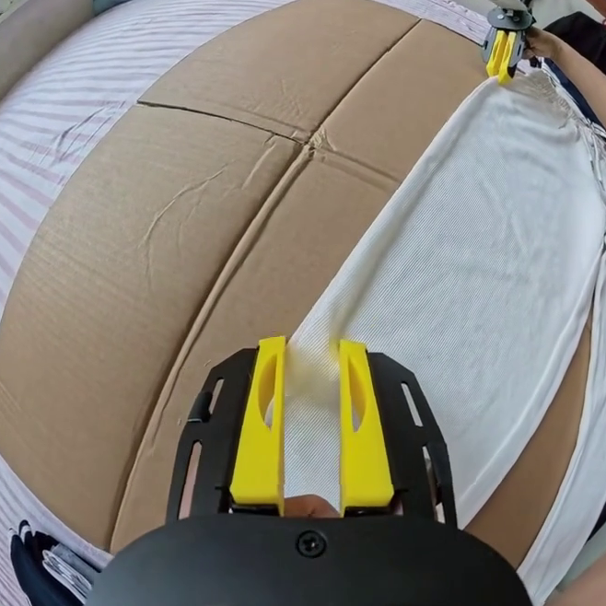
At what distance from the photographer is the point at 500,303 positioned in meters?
0.300

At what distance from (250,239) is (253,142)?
15.8 cm

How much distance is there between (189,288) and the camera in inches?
11.20

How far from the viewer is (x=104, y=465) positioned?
0.760 feet

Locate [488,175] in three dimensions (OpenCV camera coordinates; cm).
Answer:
(30.1, -22.2, 34.2)

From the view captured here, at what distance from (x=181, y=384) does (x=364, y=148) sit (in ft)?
1.282

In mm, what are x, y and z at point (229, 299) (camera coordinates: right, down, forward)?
(-81, -5, 284)

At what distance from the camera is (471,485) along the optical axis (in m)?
0.243

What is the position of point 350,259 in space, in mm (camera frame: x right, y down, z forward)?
(54, -51, 293)

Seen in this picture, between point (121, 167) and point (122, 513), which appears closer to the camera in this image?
point (122, 513)

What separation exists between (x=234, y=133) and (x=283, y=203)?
0.151 m

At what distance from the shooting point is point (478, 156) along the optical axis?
0.350 meters

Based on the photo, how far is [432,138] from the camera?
352 millimetres

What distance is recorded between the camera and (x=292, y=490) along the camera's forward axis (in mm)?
238

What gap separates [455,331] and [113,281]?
0.435 m

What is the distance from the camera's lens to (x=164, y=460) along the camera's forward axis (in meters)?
0.240

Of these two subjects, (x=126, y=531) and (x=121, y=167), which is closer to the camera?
(x=126, y=531)

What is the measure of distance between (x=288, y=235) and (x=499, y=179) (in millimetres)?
374

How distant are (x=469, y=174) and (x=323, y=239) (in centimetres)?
27.2

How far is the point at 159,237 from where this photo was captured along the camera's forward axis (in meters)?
0.297
